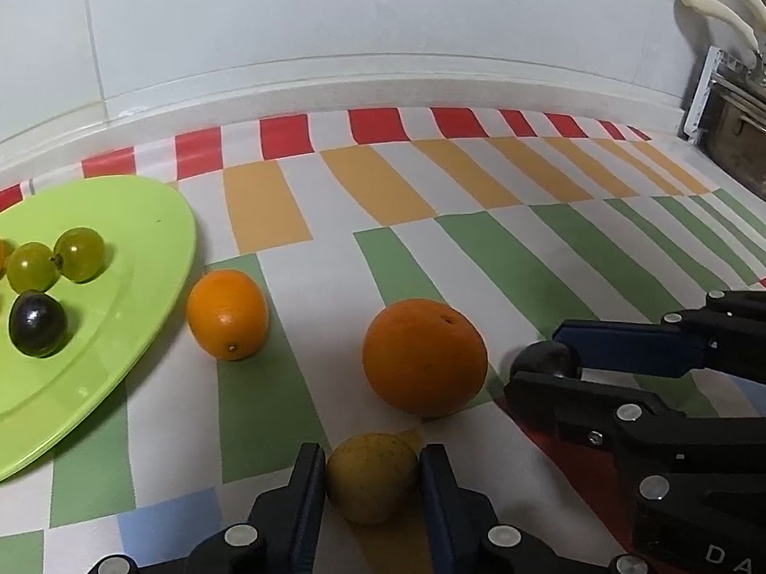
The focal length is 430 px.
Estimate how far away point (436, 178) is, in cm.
26.2
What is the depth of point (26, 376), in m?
0.141
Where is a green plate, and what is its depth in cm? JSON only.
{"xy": [132, 265], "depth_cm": 18.1}
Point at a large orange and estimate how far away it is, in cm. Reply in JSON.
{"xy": [423, 357], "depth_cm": 12.7}
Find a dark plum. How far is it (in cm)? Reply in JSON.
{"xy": [547, 359], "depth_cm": 13.9}
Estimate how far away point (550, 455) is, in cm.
13.7
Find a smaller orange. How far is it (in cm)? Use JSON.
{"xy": [228, 314], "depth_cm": 14.4}
